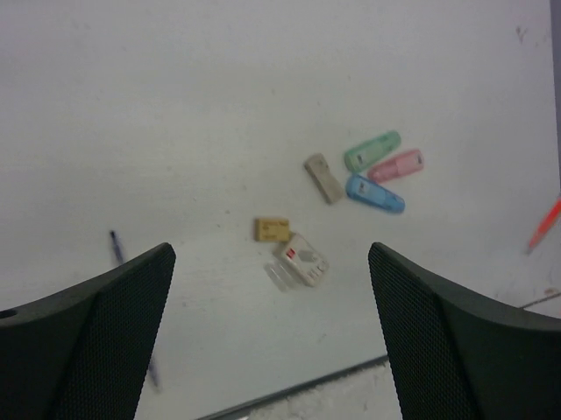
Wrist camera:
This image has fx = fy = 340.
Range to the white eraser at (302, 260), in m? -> 0.343 meters
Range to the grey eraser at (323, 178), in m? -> 0.362 meters
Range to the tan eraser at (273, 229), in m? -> 0.332 meters
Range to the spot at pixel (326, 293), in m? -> 0.373 meters
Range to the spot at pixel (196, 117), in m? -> 0.312 meters
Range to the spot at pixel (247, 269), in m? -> 0.332 meters
